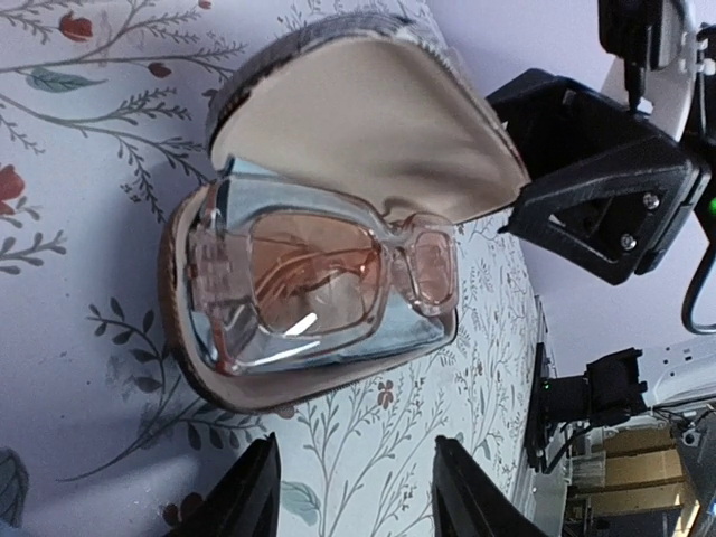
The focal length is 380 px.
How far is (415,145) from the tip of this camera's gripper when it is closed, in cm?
8.4

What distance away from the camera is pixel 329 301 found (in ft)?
0.28

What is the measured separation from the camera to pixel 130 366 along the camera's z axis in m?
0.08

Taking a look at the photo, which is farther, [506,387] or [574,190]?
[506,387]

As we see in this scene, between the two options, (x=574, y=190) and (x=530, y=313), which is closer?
(x=574, y=190)

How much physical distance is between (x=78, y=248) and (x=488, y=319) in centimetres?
31.3

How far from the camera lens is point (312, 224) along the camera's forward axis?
0.09 metres

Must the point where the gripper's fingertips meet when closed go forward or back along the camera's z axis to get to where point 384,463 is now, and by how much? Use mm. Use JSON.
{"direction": "forward", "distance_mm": 60}

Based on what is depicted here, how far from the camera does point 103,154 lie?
0.267 feet

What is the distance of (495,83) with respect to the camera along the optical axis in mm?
496

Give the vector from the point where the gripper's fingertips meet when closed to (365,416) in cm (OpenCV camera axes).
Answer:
(0.4, 1.2, 5.6)

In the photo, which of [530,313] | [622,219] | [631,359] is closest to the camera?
[622,219]

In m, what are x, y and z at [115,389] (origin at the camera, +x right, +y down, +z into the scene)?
(-0.056, 0.030, 0.074)

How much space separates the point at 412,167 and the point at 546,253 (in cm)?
55.8

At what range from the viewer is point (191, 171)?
10.5cm

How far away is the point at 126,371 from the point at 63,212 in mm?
41

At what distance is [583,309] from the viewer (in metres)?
0.60

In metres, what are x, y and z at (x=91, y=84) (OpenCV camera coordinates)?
(-0.072, -0.049, 0.079)

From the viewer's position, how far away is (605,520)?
7.731 feet

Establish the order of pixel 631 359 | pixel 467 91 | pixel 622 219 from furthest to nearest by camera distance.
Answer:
pixel 631 359 > pixel 622 219 > pixel 467 91

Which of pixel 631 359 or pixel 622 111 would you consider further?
pixel 631 359

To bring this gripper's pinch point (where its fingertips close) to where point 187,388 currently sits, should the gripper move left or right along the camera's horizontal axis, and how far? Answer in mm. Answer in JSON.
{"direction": "left", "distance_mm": 44}

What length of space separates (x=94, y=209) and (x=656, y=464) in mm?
5923

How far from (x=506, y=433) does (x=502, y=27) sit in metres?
0.52

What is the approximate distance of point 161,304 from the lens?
75mm

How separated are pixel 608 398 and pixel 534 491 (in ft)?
0.47

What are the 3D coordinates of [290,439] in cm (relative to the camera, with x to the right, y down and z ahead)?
(-2.1, 5.7, 11.4)
